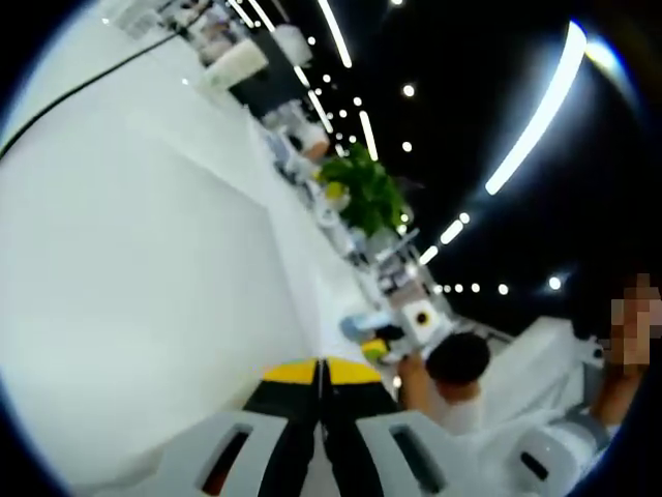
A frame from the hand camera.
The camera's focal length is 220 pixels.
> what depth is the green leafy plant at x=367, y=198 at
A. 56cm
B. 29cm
A
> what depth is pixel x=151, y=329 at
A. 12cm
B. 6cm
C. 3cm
B
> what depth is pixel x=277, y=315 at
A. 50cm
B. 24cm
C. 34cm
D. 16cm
D
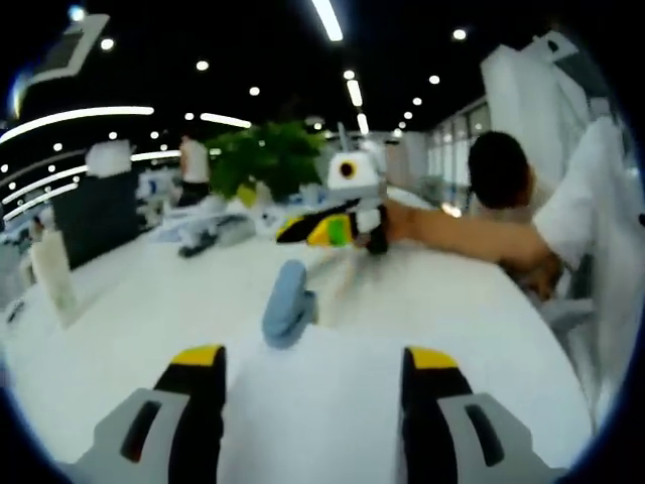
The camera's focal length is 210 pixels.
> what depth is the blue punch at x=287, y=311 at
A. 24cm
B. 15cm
B
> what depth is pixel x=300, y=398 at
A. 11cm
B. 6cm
A
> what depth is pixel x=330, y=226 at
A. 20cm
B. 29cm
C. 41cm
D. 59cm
A
